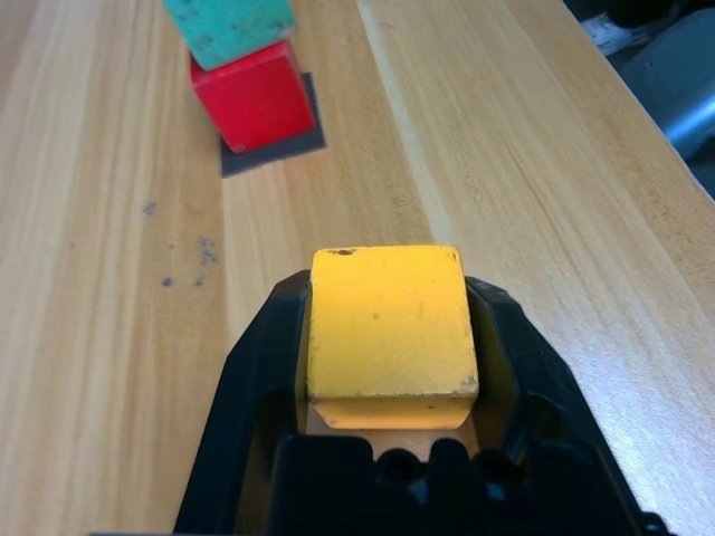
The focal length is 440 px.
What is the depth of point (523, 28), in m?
0.20
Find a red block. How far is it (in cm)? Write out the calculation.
Location: (254, 97)
Edges: (206, 108), (301, 78)
Size in pixels = sqrt((301 - 206)^2 + (108 - 78)^2) = 100 px
Actual size ≈ 3.9 cm
Distance = focal length * actual size / size in pixels = 440 * 3.9 / 100 = 17.2 cm
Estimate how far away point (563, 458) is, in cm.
6.4
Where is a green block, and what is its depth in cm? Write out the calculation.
Location: (221, 30)
Edges: (182, 35), (287, 35)
Size in pixels = 287 - 182 = 105 px
Actual size ≈ 3.6 cm
Distance = focal length * actual size / size in pixels = 440 * 3.6 / 105 = 15.1 cm
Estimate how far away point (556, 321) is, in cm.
12.9
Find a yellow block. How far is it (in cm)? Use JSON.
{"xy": [391, 345], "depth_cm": 9.3}
